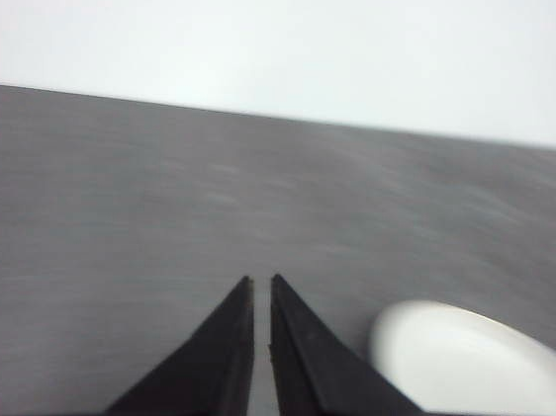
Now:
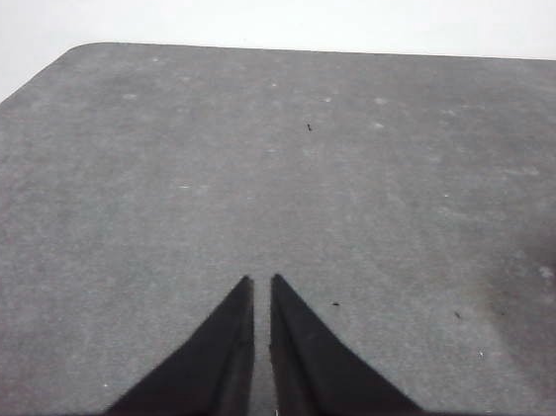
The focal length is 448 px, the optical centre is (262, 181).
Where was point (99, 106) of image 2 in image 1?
out of view
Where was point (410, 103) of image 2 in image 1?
[254, 173]
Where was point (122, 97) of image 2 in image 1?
out of view
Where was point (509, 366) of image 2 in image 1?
out of view
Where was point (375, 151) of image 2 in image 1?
[218, 229]
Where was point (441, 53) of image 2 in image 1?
[286, 118]
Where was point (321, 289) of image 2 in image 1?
hidden
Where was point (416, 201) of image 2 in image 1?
hidden
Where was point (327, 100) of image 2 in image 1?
[179, 167]
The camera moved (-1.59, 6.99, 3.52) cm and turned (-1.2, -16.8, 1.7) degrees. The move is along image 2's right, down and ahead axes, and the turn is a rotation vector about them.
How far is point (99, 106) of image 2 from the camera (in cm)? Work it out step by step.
Same point in image 1: out of view, so can't triangulate
Depth ≈ 50.9 cm
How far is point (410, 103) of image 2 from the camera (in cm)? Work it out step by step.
Same point in image 1: (254, 173)
Lens distortion: small
With the camera's turn undone = (254, 173) rotated by (1.2, 16.8, -1.7) degrees = (388, 161)
Disparity in y = 161 − 103 = 58 px
Pixels from centre = 161 − 181 = -20 px
Depth = (focal length × move down − pixels from centre × move ahead) ÷ disparity = (448 × 6.99 − (-20) × 3.52) ÷ 58 = (3131.52 − (-70.4)) ÷ 58 = 3201.92 ÷ 58 = 55.2 cm
